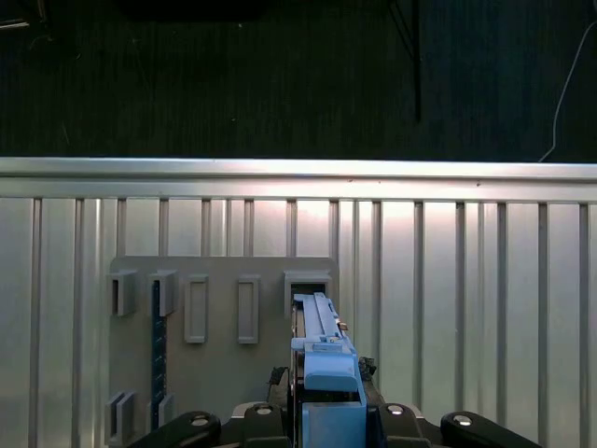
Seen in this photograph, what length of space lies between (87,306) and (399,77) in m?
1.117

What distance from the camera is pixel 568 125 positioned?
118.3 cm

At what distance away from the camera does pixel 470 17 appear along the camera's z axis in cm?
118.5

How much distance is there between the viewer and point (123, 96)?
114.9 cm

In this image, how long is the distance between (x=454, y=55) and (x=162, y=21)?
3.078 ft

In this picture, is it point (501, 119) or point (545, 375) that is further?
point (501, 119)

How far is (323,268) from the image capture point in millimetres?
334

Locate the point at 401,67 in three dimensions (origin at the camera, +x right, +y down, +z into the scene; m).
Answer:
(0.326, -0.510, 1.165)

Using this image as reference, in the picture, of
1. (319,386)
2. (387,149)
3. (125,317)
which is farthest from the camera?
(387,149)

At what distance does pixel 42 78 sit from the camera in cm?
114.8

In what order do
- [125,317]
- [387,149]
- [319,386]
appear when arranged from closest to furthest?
[319,386] → [125,317] → [387,149]

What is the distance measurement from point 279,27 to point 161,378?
113.8cm

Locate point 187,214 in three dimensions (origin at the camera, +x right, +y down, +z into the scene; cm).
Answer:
(-10.2, -1.3, 34.1)

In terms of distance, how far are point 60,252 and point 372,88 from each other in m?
1.047

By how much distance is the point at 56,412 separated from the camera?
0.337 metres

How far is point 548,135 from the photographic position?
1.177 meters

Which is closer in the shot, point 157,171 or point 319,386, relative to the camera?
point 319,386

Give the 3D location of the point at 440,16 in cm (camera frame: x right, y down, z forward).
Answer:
(45.9, -68.5, 118.0)

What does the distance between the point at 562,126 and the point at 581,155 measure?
113 mm

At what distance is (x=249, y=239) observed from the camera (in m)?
0.343

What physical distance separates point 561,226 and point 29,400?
52.3 centimetres

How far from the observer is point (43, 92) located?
45.14 inches
